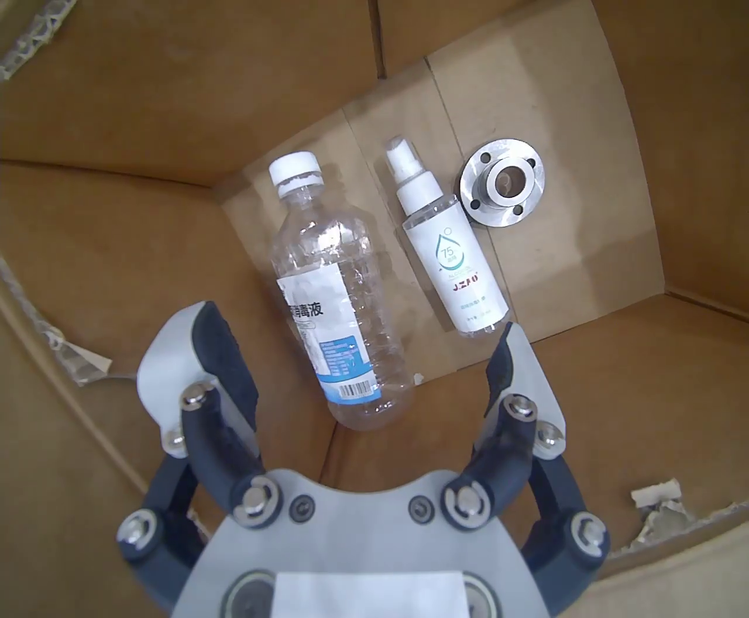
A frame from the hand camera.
**Question:** Find the true width of the round metal flange near column 503, row 179. Use cm.
**Answer:** 5.7 cm

**Question:** How much distance separates the camera from the label near column 316, row 297 in cm?
**Answer:** 16.6 cm

**Question:** How long is the label near column 316, row 297 please in cm?
**Answer:** 8.9 cm

**Question:** Check whether the label near column 316, row 297 measures more than 6 cm from side to side.
**Answer:** no

**Question:** How far apart are the round metal flange near column 503, row 179 and the label near column 316, row 297 in real space, point to point in cm?
**Answer:** 14.8 cm

